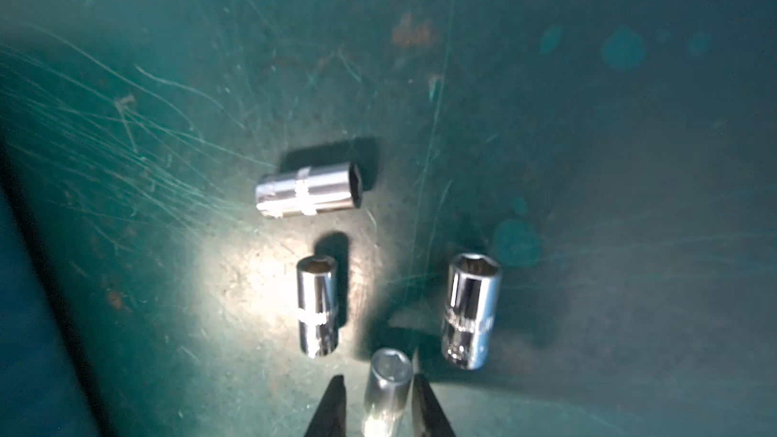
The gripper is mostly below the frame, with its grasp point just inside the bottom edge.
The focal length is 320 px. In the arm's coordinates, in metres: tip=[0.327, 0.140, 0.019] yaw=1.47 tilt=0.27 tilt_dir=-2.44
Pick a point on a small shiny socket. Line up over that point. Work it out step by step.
Small shiny socket: at (392, 366)
Where the gripper would land: (371, 406)
Gap right in the picture ≈ 0.006 m
Gap up in the picture ≈ 0.011 m
Picture right, in the arm's axes = (cos(yaw), sin(yaw)) = (cos(1.47), sin(1.47)) = (0.101, 0.995)
Picture up, in the arm's axes = (-sin(yaw), cos(yaw)) = (-0.995, 0.101)
Move = gap right × picture right + gap up × picture up = 0.006 × (0.101, 0.995) + 0.011 × (-0.995, 0.101) = (-0.010, 0.007) m
Goal = tip + move = (0.327, 0.140) + (-0.010, 0.007) = (0.317, 0.147) m
Length of the move = √((-0.010)² + 0.007²) = 0.012 m
Lined up before the move (within 0.02 m)? 0.012 < 0.02, so yes
